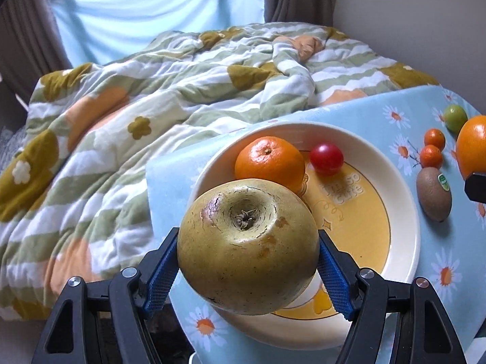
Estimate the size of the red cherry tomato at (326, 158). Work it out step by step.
Physical size ≈ 3.2 cm
Opposite edges: (318, 145), (336, 173)
Size in pixels = √((336 − 318)² + (173 − 145)²) = 33 px
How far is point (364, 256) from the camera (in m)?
0.153
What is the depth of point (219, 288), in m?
0.070
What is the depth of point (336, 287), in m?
0.074
